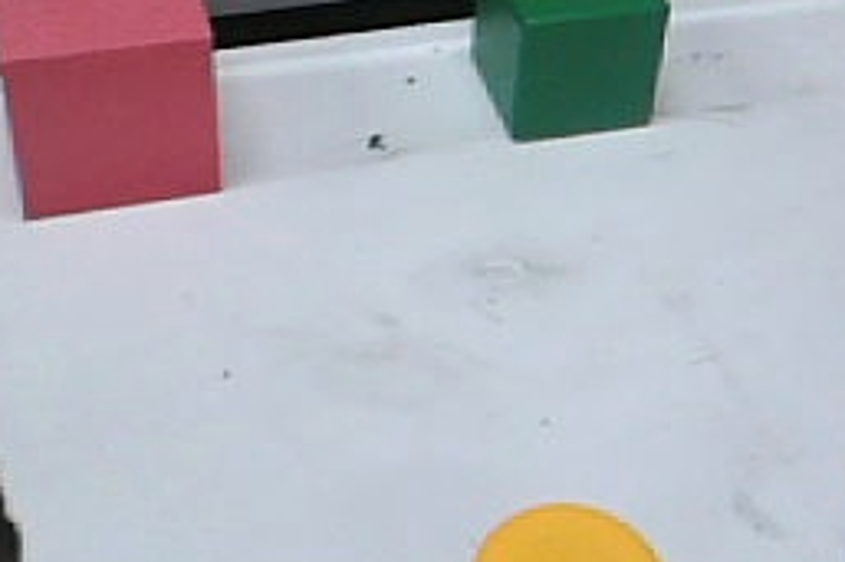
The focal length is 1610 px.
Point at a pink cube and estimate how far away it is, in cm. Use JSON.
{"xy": [100, 18], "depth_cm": 45.4}
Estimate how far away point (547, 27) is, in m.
0.490
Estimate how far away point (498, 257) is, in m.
0.478
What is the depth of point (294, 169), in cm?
50.1
